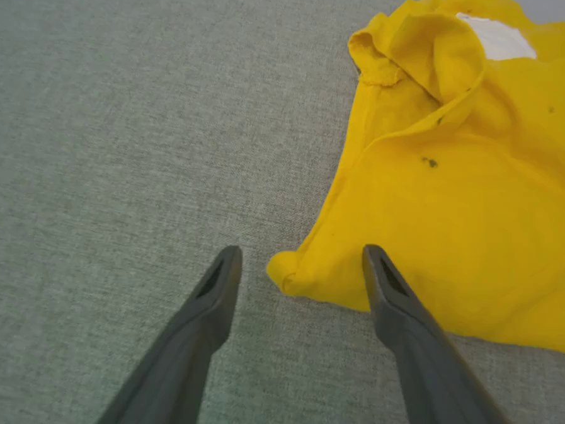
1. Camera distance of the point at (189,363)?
I'd say 6.6 centimetres.
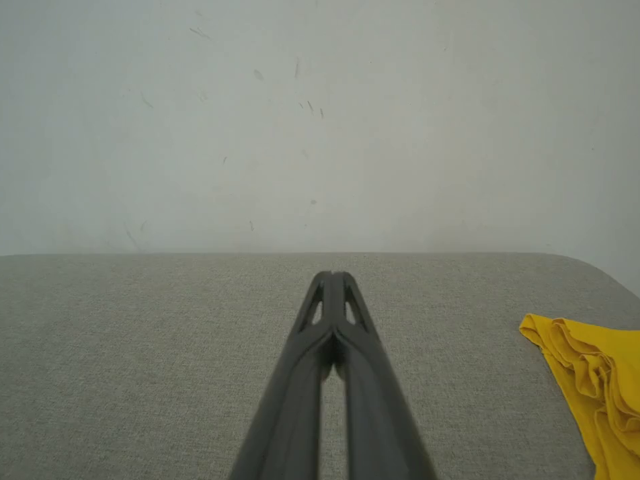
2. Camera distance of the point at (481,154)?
I'd say 54.1 centimetres.
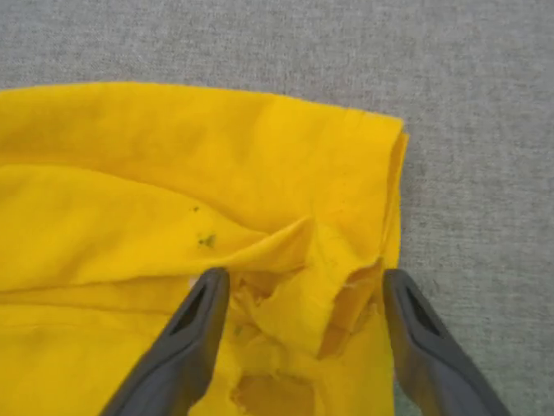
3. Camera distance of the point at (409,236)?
I'd say 12.4 centimetres.
